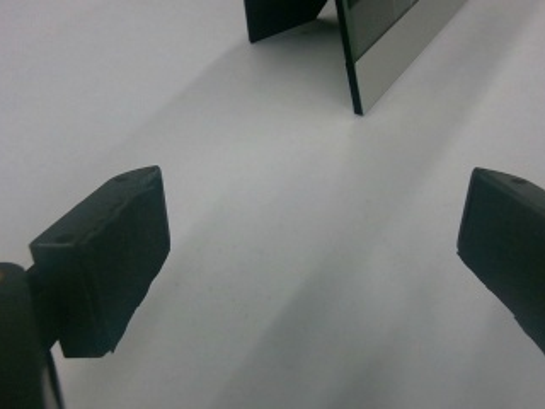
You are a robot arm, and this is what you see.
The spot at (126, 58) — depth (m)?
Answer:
0.241 m
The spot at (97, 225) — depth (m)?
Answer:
0.073 m
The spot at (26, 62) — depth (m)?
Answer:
0.254 m
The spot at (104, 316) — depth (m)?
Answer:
0.073 m
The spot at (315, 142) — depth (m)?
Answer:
0.180 m
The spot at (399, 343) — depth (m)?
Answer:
0.124 m
